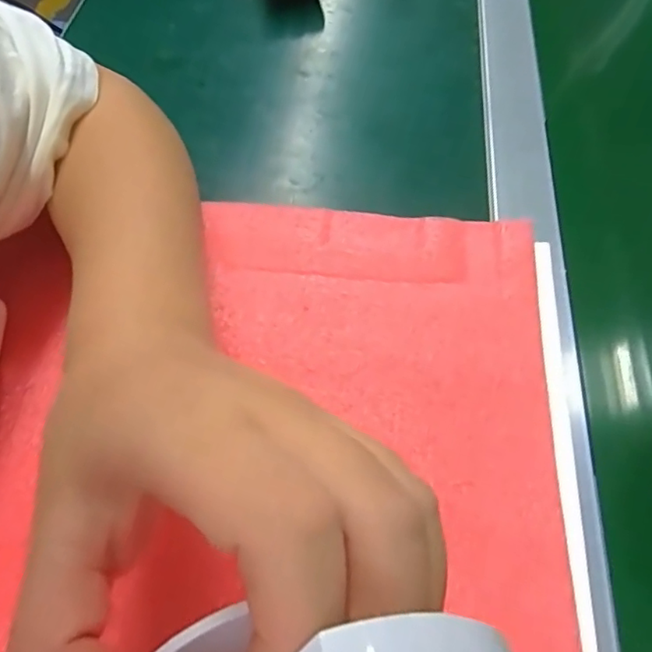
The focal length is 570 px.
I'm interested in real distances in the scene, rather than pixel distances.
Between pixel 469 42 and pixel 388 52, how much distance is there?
2.64 inches

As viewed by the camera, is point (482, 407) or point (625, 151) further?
point (625, 151)

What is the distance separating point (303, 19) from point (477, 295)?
0.319 metres

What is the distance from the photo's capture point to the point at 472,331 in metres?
0.307

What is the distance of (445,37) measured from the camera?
18.22 inches

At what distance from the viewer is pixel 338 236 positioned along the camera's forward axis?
33.7cm

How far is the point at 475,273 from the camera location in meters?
0.326

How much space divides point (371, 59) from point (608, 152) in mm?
698

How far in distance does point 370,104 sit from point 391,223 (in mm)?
130

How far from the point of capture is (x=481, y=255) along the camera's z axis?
33.0 cm

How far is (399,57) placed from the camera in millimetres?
450

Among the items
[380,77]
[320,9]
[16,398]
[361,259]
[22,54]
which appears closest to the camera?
[22,54]

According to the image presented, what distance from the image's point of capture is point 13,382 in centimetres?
28.0

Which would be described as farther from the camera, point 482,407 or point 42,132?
point 482,407

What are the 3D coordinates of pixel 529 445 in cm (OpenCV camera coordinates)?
(9.1, 5.3, 28.0)

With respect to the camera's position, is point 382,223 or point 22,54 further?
point 382,223

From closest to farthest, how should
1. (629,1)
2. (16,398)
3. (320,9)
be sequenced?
(16,398) → (320,9) → (629,1)

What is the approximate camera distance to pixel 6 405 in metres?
0.277

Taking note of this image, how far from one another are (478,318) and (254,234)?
0.134 meters

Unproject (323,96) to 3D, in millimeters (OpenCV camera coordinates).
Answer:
(-2, -175, 416)

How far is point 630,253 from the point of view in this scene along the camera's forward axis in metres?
1.024

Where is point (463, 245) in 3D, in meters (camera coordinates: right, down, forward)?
(0.078, -0.047, 0.334)

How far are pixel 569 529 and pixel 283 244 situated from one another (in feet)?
0.641
